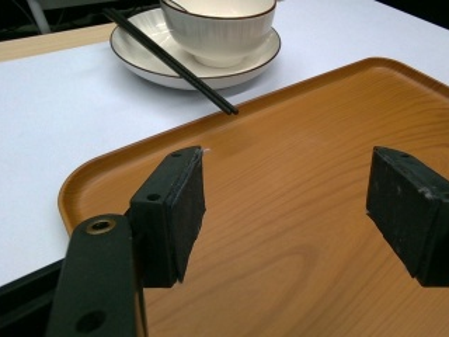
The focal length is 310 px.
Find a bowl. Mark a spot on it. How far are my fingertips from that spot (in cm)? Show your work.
Where the fingertips would meet: pixel (293, 174), depth ≈ 11.2 cm
Bowl: pixel (218, 28), depth ≈ 27.1 cm
Forward = object depth - fingertip depth = 27.1 - 11.2 = 15.9 cm
Right of the fingertips ≈ -5.3 cm
Down from the fingertips ≈ -12.7 cm
Distance = √(forward² + right² + down²) = √(15.9² + (-5.3)² + (-12.7)²) = 21.0 cm
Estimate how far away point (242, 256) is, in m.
0.19
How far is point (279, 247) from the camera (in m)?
0.19
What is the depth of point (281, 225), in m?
0.20
